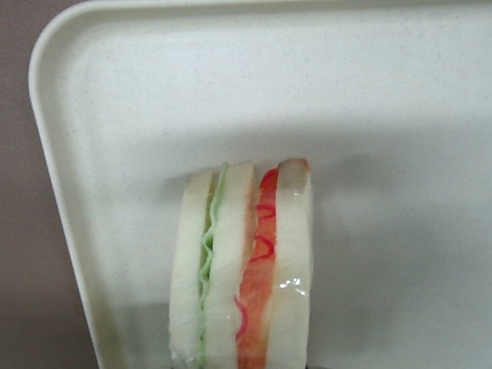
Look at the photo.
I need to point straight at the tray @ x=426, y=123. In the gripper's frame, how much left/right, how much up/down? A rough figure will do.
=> Right 3 in, up 4 in.
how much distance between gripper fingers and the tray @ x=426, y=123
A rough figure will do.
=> 5 in.
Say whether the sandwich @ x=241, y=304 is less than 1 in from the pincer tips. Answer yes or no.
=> No.
